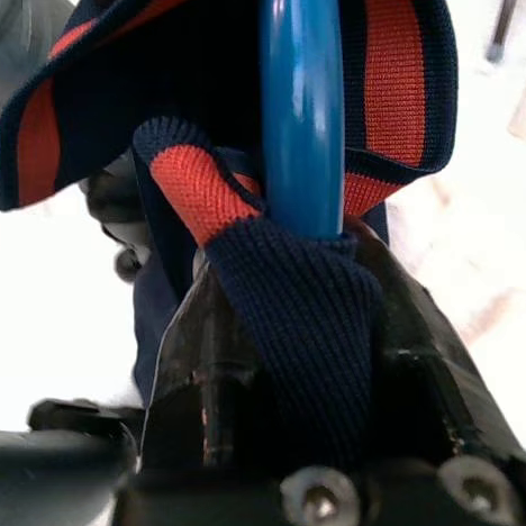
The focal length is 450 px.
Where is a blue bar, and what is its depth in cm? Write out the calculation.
Location: (301, 52)
Endpoints: (263, 119), (343, 117)
Size in the image = sqrt((343 - 263)^2 + (119 - 117)^2) = 80 px
True size ≈ 1.1 cm
Depth = focal length * true size / size in the image = 450 * 1.1 / 80 = 6.2 cm
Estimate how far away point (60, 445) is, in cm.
32.0
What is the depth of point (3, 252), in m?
0.801
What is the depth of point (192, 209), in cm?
6.4
